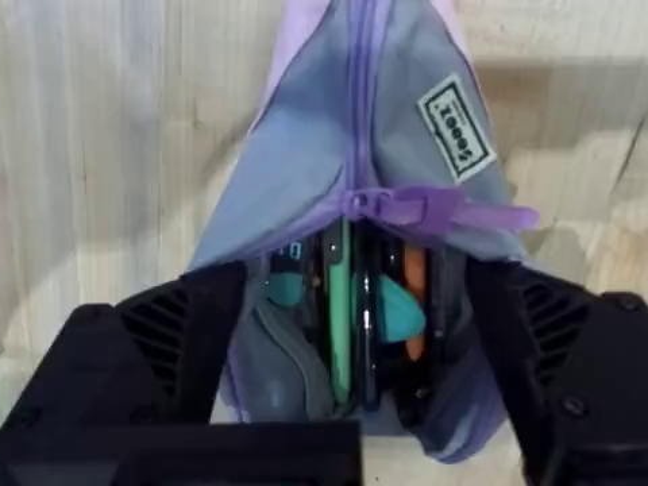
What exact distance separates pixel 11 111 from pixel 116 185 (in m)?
0.068

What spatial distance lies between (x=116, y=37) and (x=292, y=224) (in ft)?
0.475

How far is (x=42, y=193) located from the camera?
292 mm

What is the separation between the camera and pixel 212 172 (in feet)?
0.875

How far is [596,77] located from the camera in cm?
21.3

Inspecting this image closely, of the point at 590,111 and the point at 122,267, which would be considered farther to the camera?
the point at 122,267

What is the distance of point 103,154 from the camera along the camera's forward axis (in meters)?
0.275

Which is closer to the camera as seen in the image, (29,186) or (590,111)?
(590,111)

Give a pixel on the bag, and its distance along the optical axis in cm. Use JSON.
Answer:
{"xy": [359, 149], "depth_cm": 17.1}

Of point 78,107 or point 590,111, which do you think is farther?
point 78,107

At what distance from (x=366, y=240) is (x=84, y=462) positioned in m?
0.149

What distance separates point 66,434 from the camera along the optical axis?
0.107 m

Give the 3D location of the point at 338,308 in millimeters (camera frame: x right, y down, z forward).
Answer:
(7, 30, 228)

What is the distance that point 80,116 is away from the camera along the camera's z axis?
0.270m

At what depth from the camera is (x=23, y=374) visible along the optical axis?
1.138 feet

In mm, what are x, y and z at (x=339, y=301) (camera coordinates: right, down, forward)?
(7, 27, 228)

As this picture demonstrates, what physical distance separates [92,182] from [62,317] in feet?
0.318

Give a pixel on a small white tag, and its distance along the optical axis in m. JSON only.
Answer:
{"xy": [456, 124], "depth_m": 0.204}

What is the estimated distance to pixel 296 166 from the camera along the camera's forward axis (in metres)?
0.194
